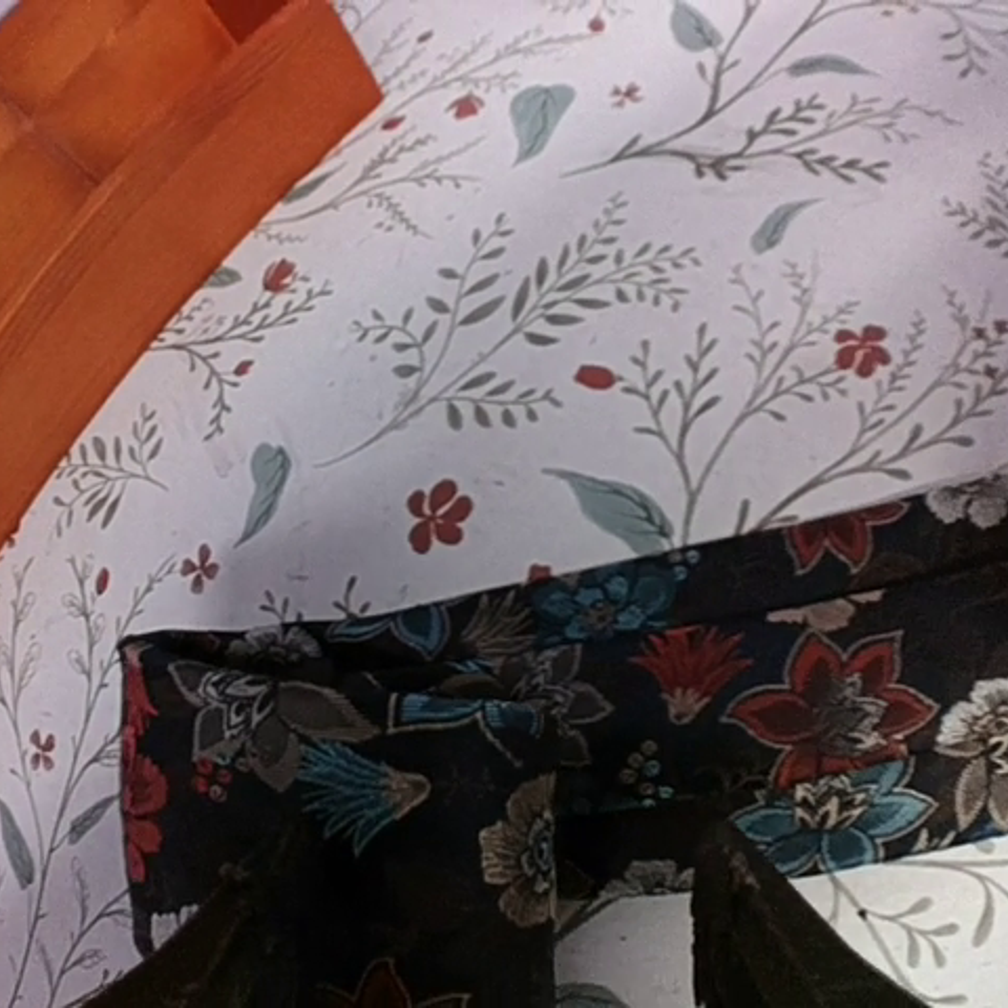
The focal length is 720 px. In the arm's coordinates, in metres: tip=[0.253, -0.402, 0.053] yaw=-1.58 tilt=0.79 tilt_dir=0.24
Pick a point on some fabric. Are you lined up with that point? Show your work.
Fabric: pixel (891, 681)
Going straight down, the gripper lands at: (512, 851)
Error right in the image ≈ 0.065 m
Error up in the image ≈ 0.023 m
Image right, in the arm's axes = (cos(yaw), sin(yaw)) = (cos(-1.58), sin(-1.58)) = (-0.009, -1.000)
Image up, in the arm's axes = (-sin(yaw), cos(yaw)) = (1.000, -0.009)
Move = error right × image right + error up × image up = 0.065 × (-0.009, -1.000) + 0.023 × (1.000, -0.009) = (0.022, -0.065) m
Target = tip + move = (0.253, -0.402) + (0.022, -0.065) = (0.275, -0.467) m
Distance to move = √(0.022² + (-0.065)²) = 0.069 m
Lined up (within 0.02 m)? 0.069 ≥ 0.02, so no
